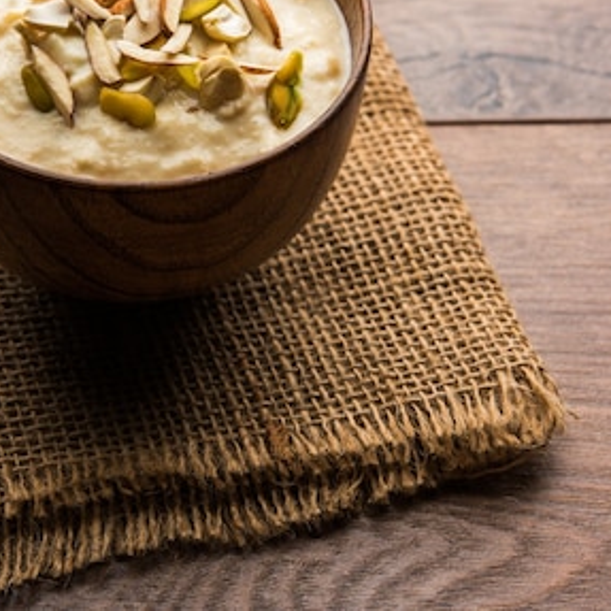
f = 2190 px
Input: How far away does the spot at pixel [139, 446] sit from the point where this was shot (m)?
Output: 0.551
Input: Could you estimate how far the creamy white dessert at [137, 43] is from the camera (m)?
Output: 0.543
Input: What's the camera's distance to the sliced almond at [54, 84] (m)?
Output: 0.532
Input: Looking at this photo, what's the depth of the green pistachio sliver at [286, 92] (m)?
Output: 0.533
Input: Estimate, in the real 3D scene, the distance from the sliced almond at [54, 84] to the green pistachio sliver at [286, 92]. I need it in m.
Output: 0.057
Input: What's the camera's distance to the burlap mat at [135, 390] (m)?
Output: 0.564
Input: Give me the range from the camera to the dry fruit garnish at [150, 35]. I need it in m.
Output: 0.545
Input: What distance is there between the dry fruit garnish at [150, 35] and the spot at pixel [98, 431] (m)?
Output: 0.101
